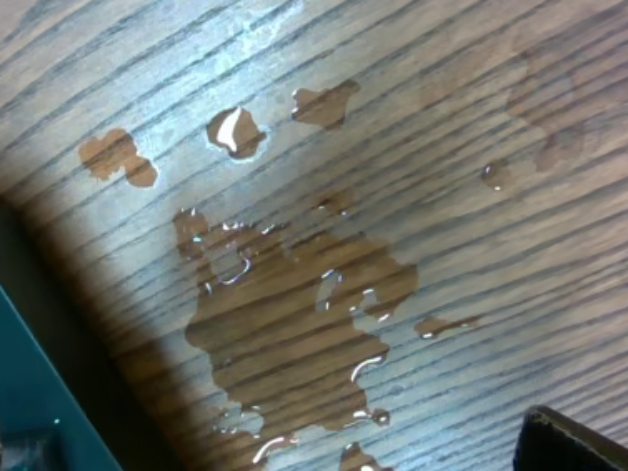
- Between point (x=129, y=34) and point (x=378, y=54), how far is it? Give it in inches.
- 3.1 in
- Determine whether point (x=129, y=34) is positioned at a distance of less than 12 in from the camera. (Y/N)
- Y
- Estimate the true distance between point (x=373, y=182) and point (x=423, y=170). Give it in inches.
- 0.7 in
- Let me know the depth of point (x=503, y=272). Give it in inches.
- 7.5 in
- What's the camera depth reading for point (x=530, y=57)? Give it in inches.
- 6.9 in
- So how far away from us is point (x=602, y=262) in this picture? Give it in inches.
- 7.6 in
